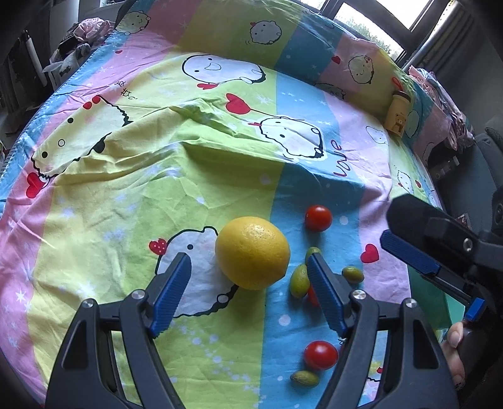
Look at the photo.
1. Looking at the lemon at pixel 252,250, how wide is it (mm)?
It's about 50 millimeters across.
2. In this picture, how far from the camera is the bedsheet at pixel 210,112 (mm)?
I'd estimate 206 millimeters.
